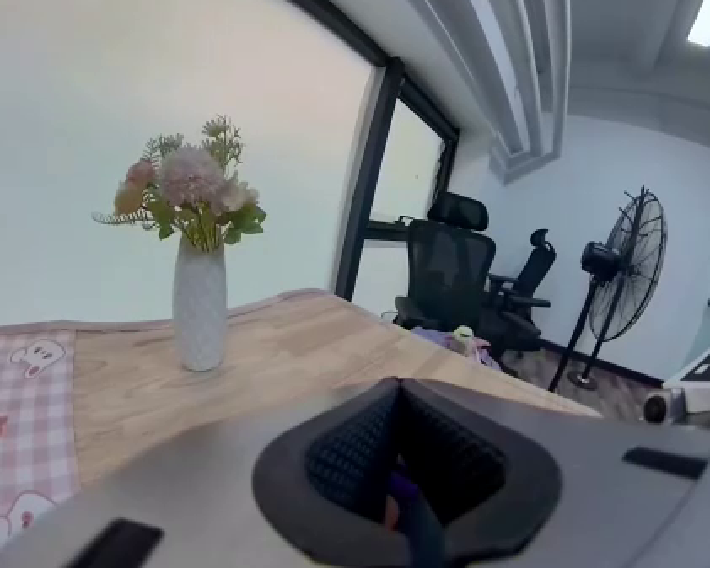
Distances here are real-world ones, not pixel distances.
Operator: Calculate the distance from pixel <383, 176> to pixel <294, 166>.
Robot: About 0.57 m apart.
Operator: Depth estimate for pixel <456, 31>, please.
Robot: About 0.83 m.
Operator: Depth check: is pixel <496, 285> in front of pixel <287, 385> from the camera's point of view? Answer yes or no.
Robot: no
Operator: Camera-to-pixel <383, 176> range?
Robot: Roughly 1.35 m.
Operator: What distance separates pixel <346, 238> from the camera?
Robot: 1.28 m or so.
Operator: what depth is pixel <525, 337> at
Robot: The camera is 1.22 m from pixel <525, 337>.
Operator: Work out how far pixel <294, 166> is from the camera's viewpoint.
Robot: Roughly 0.97 m from the viewpoint.
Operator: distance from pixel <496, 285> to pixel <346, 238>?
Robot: Around 1.49 m.
